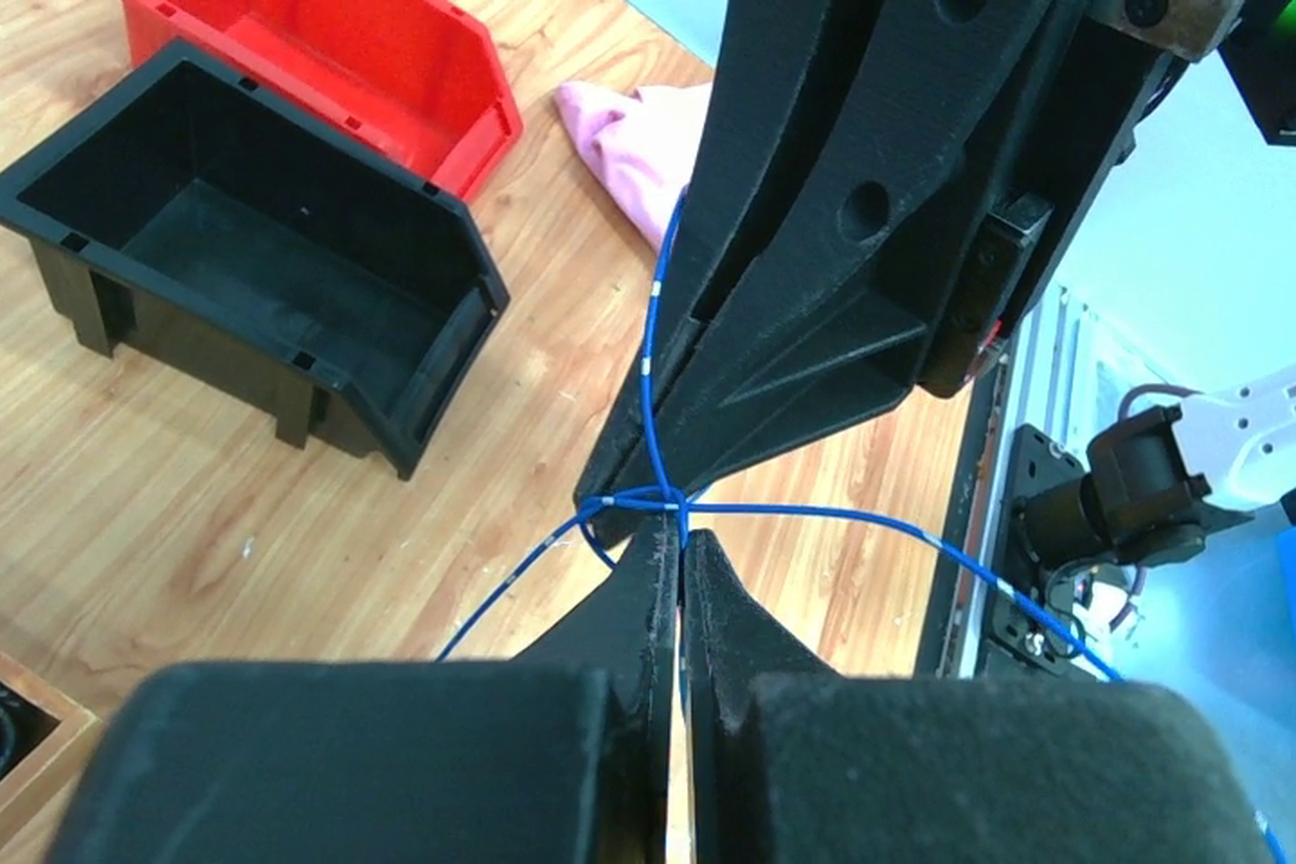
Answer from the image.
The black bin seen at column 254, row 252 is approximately 0.129 m in width.
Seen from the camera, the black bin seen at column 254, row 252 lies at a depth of 0.397 m.
